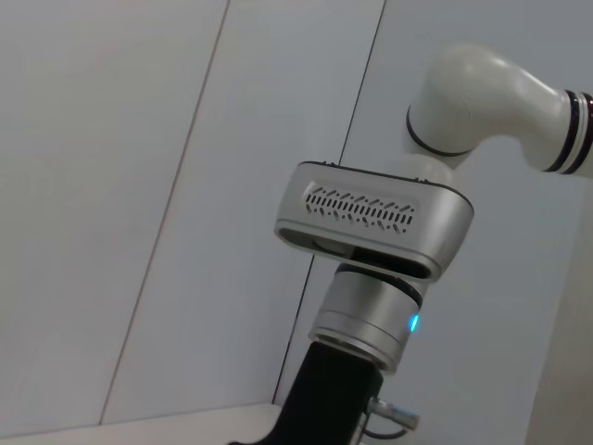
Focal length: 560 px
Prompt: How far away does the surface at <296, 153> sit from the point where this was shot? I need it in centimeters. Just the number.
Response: 86.1

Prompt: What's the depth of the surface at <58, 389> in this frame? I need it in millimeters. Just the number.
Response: 553

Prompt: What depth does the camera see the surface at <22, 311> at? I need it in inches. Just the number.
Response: 19.6

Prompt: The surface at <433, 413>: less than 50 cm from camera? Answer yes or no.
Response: no

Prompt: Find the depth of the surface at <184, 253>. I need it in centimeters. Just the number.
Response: 67.4

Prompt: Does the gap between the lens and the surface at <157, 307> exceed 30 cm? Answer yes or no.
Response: yes

